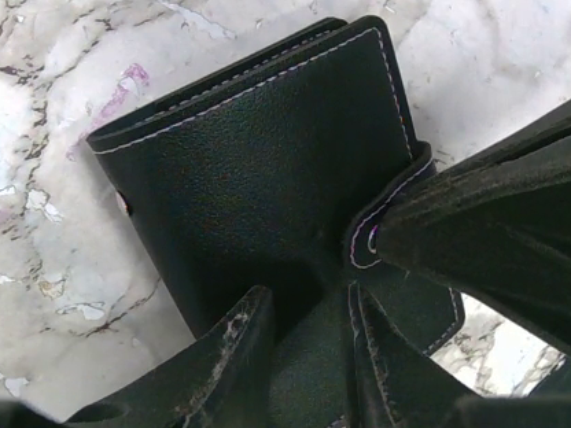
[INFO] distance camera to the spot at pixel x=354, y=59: 147 millimetres
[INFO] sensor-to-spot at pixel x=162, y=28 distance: 142 millimetres
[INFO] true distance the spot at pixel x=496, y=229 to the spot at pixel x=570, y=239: 16 millimetres
